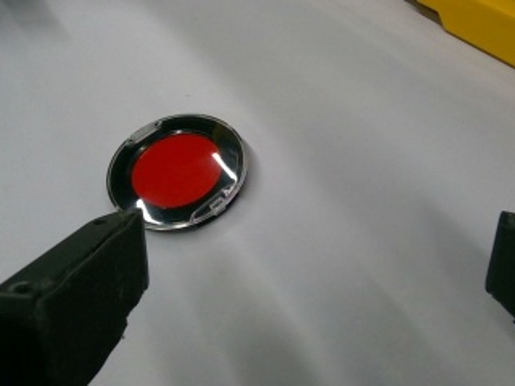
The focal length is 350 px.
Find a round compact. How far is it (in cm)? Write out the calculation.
Pixel: (177, 168)
Edge pixels: (113, 204), (240, 140)
Span in the image = √((240 - 113)² + (204 - 140)²) = 142 px
Real span ≈ 6.0 cm
Depth = focal length × real span / span in the image = 350 × 6.0 / 142 = 14.8 cm
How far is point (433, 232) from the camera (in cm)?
13.9
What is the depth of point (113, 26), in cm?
23.3
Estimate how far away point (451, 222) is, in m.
0.14
